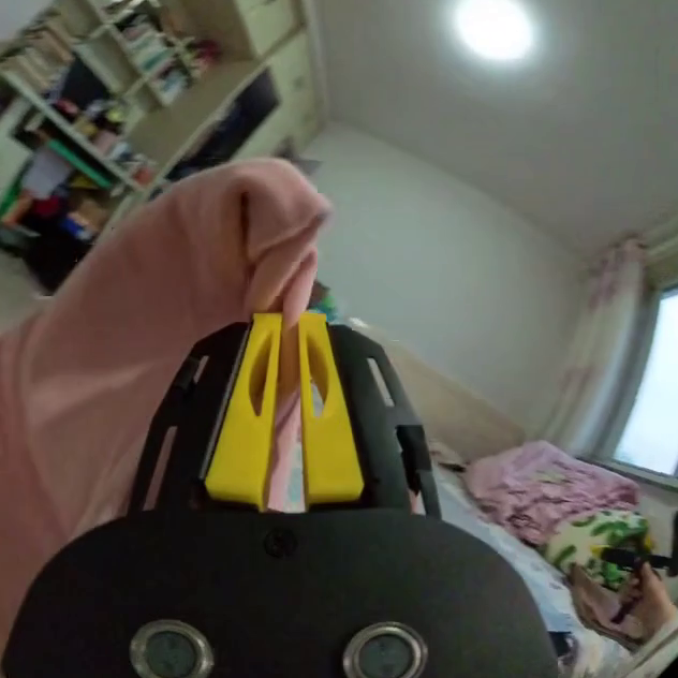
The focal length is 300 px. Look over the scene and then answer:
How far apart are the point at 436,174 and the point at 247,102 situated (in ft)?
9.498

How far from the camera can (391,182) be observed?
13.345 feet

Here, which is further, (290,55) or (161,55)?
(290,55)

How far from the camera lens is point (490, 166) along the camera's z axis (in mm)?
3528

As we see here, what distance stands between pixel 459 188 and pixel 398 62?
2.010 metres

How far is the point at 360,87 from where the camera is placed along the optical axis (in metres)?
3.316

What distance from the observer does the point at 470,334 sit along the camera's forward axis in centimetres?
376.9

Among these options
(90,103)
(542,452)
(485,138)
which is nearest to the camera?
(90,103)

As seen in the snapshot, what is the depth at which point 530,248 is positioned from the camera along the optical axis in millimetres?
3932

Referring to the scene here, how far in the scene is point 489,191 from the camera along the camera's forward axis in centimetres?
395.7

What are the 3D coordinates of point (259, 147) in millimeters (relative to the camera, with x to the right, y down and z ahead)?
(-968, -2477, 3312)

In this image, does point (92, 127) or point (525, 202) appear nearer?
point (92, 127)

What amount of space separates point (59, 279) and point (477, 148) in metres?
4.904

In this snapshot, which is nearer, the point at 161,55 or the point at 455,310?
the point at 161,55

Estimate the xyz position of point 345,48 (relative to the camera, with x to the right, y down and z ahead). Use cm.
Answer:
(27.2, -365.1, 274.6)

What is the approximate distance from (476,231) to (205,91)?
3896 millimetres

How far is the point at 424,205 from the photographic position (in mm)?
4016

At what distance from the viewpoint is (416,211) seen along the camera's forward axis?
3.996m

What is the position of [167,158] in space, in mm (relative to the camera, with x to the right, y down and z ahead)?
(-1555, -1683, 2179)

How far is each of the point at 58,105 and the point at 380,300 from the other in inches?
150.72

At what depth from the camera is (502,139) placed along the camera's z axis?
118.46 inches

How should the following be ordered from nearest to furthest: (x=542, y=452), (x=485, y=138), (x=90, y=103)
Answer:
(x=90, y=103), (x=542, y=452), (x=485, y=138)

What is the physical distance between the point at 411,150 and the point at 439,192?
825 mm
